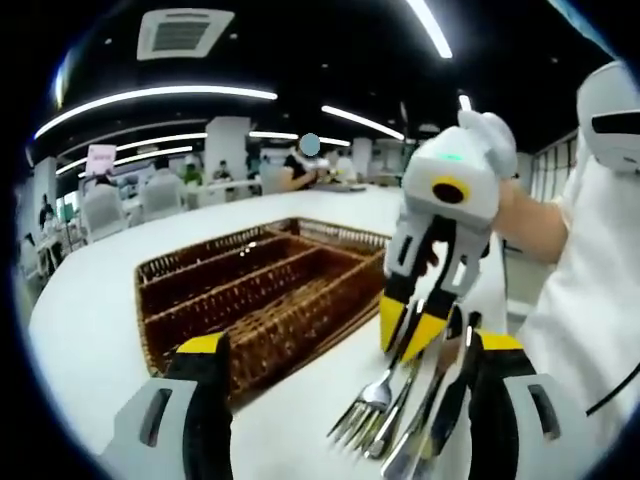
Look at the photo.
[INFO] camera-to-spot at pixel <221, 324> distance (m): 0.19
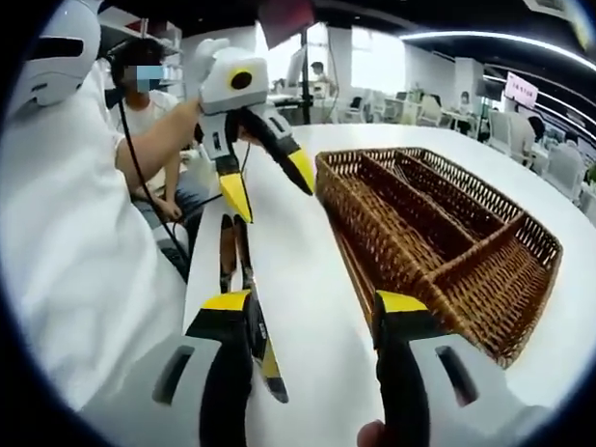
[INFO] camera-to-spot at pixel <433, 327> distance (m): 0.06
